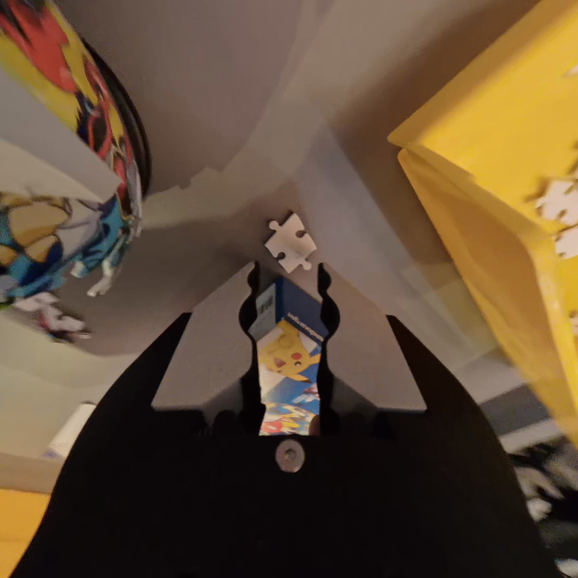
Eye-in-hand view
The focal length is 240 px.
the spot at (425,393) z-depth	7cm
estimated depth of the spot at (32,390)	23cm
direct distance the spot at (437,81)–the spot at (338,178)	6cm
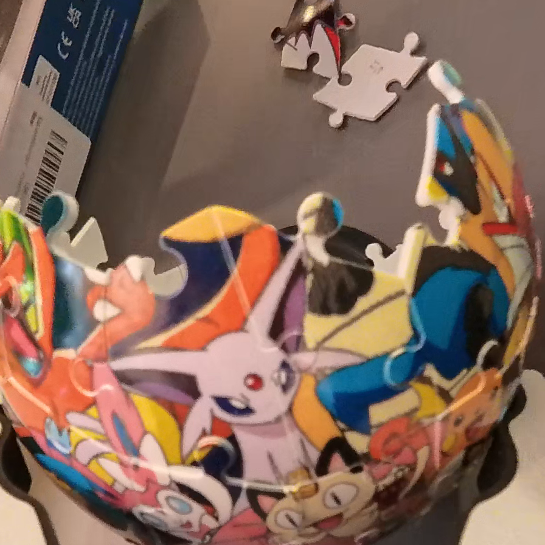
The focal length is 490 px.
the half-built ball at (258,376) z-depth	6cm
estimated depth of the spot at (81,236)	8cm
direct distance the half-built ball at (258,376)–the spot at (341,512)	3cm
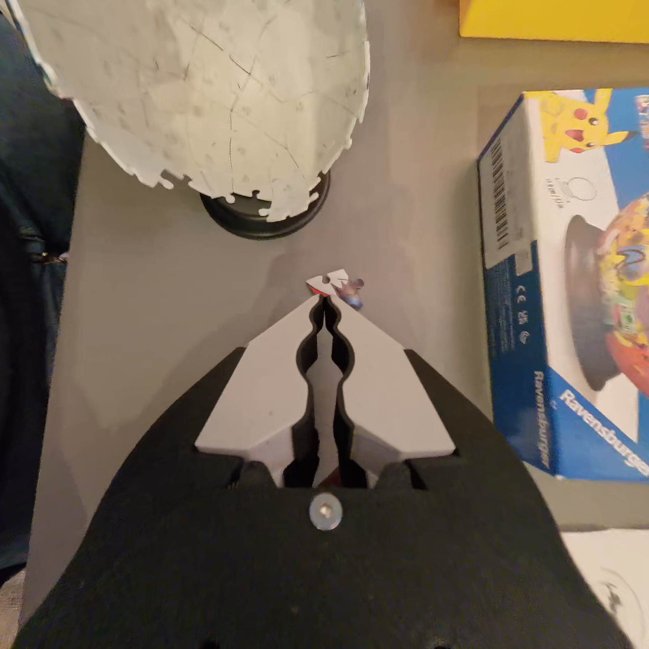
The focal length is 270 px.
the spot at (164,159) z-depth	15cm
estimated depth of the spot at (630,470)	12cm
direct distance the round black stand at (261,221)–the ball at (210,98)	8cm
